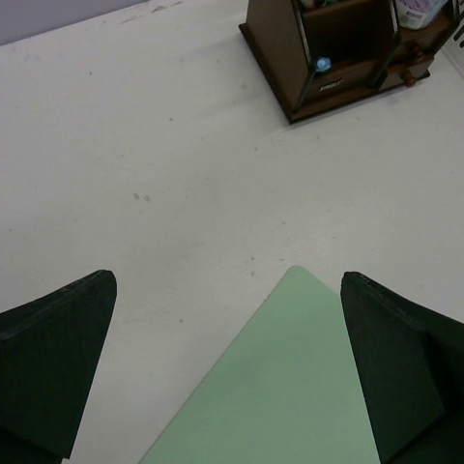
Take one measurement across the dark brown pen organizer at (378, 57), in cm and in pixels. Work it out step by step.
Physical size ≈ 19.9 cm
Edges: (257, 61), (431, 61)
Size in the image = 431 − 257 = 174 px
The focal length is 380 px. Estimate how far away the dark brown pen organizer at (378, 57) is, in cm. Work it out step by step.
Depth = focal length × physical size / size in the image = 380 × 19.9 / 174 = 43.5 cm
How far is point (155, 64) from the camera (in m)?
0.441
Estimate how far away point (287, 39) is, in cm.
36.9
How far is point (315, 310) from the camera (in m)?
0.382
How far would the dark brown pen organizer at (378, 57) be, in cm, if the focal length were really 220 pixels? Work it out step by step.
Depth = focal length × physical size / size in the image = 220 × 19.9 / 174 = 25.2 cm
